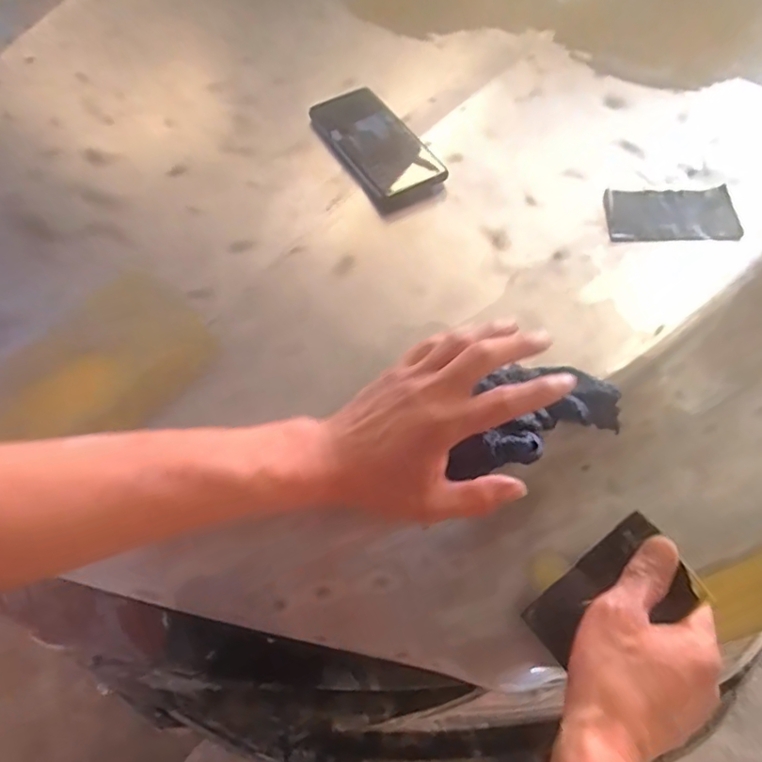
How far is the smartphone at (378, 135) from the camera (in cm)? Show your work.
Edges: (310, 108), (444, 180)
Actual span across the view ≈ 16.0 cm
Span in pixels = √((444 - 310)² + (180 - 108)²) = 152 px
Focal length ≈ 560 px
Distance from the camera = focal length · actual span / span in pixels = 560 · 16.0 / 152 = 58.9 cm
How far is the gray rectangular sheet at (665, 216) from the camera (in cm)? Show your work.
Edges: (605, 218), (736, 212)
Actual span across the view ≈ 12.7 cm
Span in pixels = √((736 - 605)² + (218 - 212)²) = 131 px
Distance from the camera = focal length · actual span / span in pixels = 560 · 12.7 / 131 = 54.3 cm
